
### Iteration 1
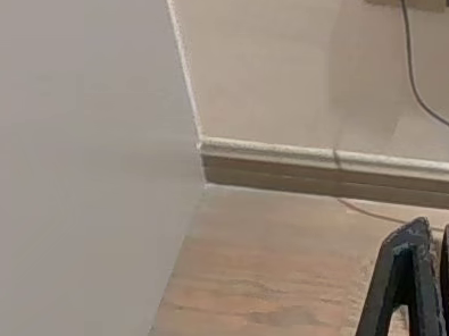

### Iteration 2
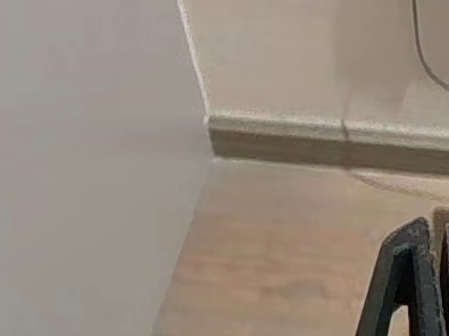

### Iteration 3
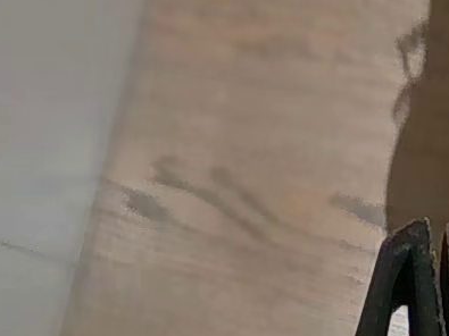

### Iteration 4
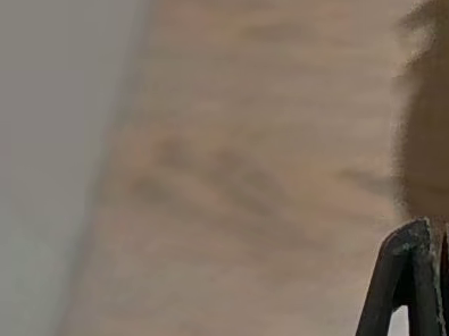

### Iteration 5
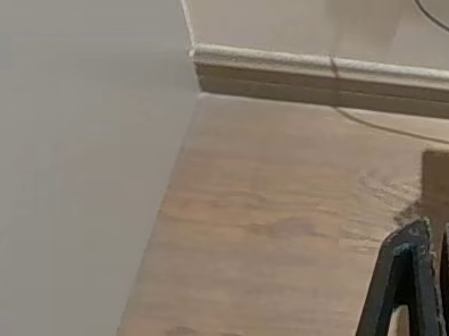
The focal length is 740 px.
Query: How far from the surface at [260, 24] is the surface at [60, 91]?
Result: 33.7 cm
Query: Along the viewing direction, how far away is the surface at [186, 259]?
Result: 90.4 cm
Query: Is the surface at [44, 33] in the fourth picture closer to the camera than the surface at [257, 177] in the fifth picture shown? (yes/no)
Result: Yes
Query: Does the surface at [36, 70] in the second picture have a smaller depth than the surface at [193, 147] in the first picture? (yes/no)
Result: Yes
